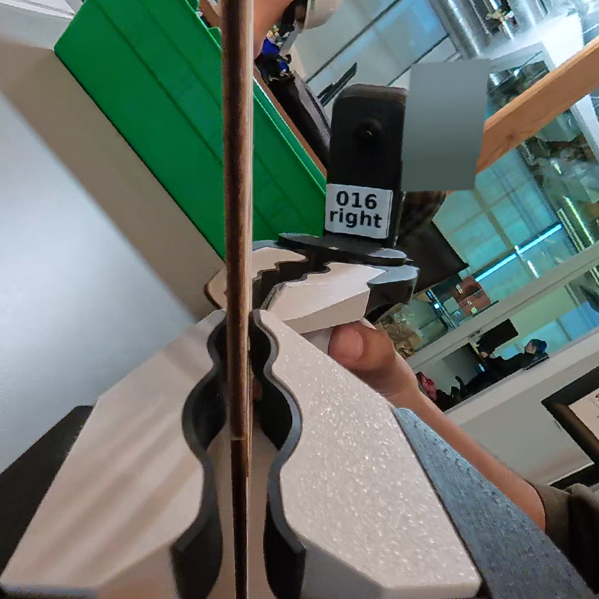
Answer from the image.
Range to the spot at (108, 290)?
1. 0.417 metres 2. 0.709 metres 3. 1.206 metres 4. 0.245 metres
4
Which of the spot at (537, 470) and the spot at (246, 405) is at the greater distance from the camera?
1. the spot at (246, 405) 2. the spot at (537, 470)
2
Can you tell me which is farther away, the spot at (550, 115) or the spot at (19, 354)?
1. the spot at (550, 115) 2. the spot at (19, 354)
1
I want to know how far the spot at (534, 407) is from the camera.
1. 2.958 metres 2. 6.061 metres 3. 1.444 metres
1
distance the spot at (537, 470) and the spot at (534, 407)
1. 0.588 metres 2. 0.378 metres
2
